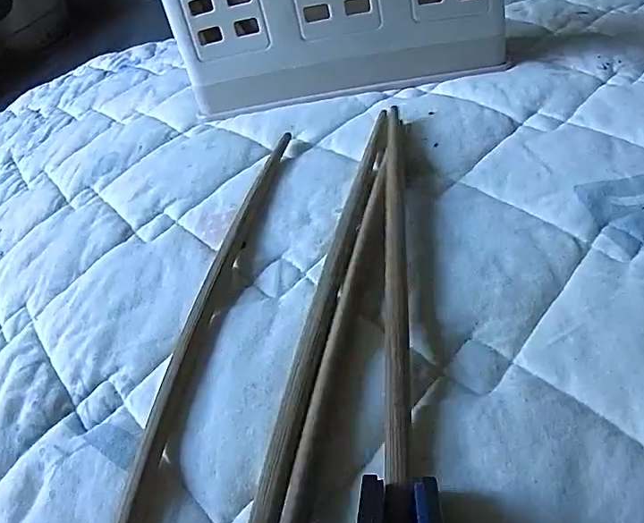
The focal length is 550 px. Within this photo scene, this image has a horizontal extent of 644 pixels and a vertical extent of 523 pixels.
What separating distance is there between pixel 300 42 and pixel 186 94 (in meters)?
0.115

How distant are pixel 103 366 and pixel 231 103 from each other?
191mm

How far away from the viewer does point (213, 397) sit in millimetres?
163

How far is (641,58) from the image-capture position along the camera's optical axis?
29.8 centimetres

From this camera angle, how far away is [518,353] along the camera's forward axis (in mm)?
152

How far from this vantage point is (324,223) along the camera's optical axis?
0.715 ft

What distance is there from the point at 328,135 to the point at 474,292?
0.135 metres

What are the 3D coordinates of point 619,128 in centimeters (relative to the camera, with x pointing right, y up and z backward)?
(14.1, 7.0, -23.6)

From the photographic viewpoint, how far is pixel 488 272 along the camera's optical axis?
17.9 cm

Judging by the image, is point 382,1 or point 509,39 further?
point 509,39

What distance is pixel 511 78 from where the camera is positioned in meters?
0.293

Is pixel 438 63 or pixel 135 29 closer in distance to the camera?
pixel 438 63

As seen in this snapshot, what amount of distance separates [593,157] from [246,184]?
0.157 metres

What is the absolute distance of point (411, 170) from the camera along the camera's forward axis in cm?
23.7

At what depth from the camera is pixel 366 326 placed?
0.172 m

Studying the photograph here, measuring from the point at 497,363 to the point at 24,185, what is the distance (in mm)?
339

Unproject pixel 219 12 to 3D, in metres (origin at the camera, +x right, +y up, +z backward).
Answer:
(-0.060, 0.142, -0.286)

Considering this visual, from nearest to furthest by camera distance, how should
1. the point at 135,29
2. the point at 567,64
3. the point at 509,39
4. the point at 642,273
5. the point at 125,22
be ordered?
1. the point at 642,273
2. the point at 567,64
3. the point at 509,39
4. the point at 135,29
5. the point at 125,22

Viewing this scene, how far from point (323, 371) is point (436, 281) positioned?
0.167ft

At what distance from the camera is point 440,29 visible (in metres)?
0.290

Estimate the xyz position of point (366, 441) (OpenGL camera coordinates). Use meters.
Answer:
(0.011, -0.048, -0.141)

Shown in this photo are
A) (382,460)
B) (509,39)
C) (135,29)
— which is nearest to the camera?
(382,460)

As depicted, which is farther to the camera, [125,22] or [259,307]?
[125,22]
